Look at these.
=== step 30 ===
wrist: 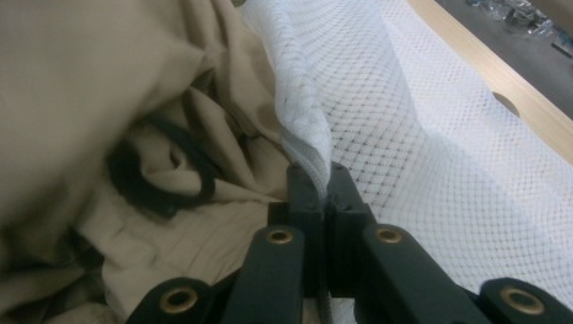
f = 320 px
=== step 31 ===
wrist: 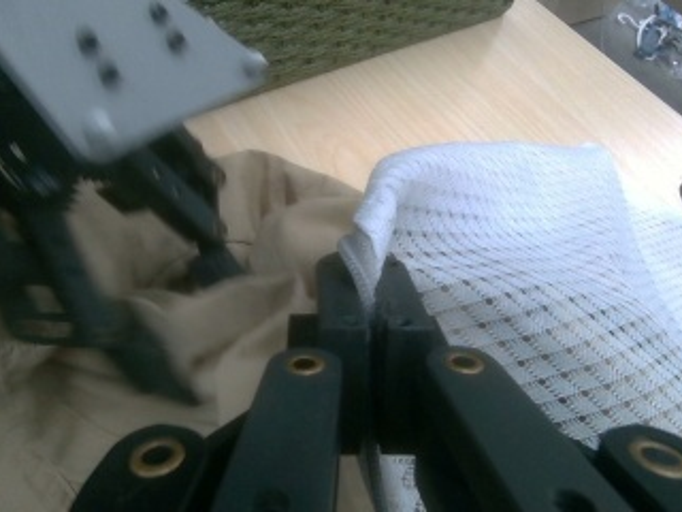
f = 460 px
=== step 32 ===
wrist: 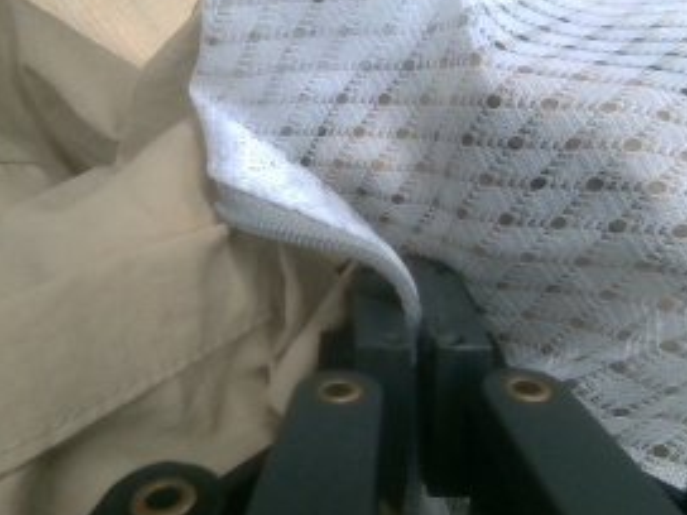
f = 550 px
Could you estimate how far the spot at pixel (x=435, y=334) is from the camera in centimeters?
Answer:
That's 8.0 cm.
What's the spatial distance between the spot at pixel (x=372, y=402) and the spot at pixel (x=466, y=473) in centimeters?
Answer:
About 2.3 cm, straight-line.
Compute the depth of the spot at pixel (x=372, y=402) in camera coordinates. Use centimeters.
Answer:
I'd say 6.7 cm.
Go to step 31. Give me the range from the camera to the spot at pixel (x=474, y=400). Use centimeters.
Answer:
Roughly 6.1 cm.
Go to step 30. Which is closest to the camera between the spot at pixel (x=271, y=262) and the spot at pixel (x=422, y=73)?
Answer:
Pretty sure it's the spot at pixel (x=271, y=262).
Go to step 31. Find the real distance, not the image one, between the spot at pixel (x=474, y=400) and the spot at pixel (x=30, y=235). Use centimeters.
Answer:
Close to 13.3 cm.
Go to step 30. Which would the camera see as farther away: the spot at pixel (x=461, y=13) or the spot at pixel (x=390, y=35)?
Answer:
My answer is the spot at pixel (x=461, y=13).
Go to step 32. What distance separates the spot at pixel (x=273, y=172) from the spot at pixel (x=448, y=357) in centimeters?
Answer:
The distance is about 4.4 cm.
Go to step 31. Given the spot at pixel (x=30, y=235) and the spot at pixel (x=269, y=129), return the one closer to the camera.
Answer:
The spot at pixel (x=30, y=235).
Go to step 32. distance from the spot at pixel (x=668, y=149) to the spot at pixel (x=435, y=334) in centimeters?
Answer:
Estimated: 5.3 cm.
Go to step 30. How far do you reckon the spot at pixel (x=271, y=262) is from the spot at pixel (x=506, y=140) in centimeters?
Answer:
~36.2 cm
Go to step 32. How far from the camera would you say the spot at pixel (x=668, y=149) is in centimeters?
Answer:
Roughly 9.3 cm from the viewpoint.
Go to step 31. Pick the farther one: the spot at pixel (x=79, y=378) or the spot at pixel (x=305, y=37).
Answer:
The spot at pixel (x=305, y=37) is the farther one.
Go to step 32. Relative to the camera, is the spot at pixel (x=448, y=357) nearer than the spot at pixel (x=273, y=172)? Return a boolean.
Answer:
true
